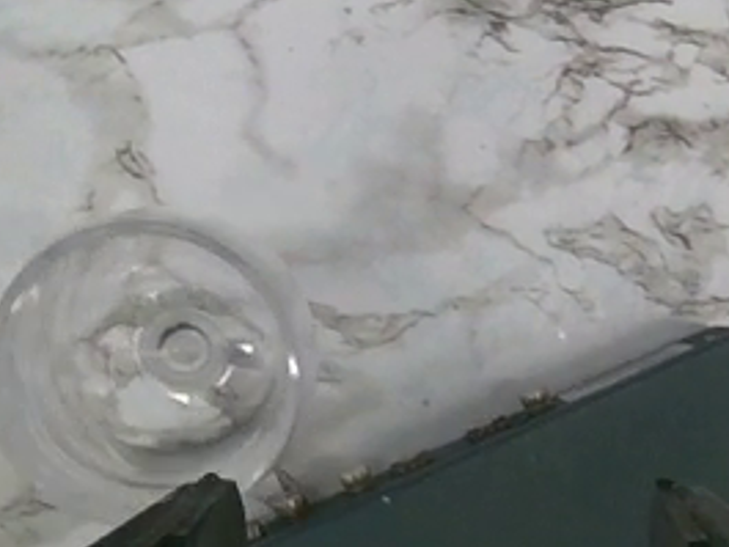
### Is point 414,394 less than 0.6 m from the camera? Format: JSON
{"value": true}

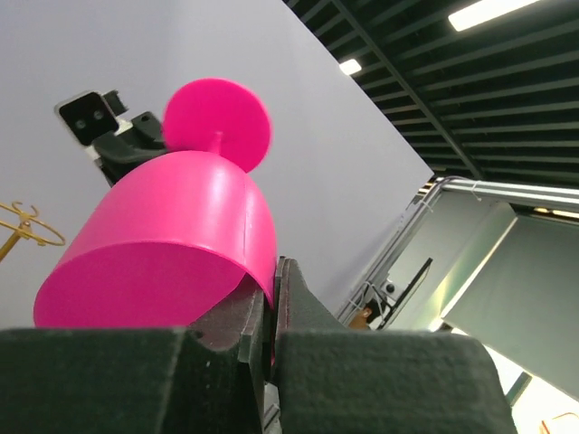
### Is point 508,249 less than 1 m from the camera? Format: JSON
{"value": false}

